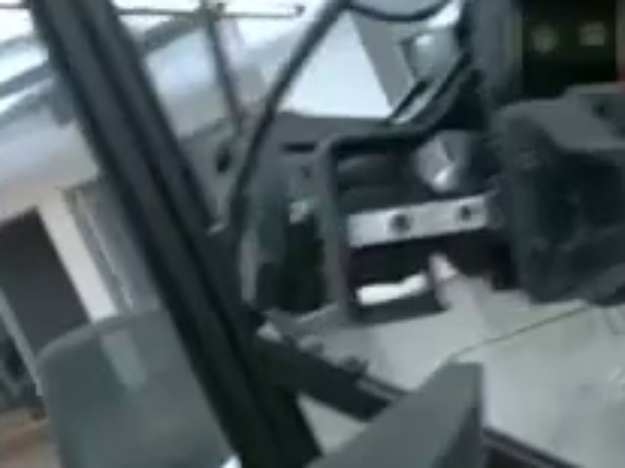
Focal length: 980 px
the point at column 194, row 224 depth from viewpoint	20.8 inches.
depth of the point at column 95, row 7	20.7 inches.
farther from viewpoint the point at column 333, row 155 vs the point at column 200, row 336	The point at column 200, row 336.
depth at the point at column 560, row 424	120.6 inches.
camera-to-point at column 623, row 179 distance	9.8 inches.
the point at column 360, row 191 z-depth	12.0 inches.
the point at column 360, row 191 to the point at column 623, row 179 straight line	3.4 inches.
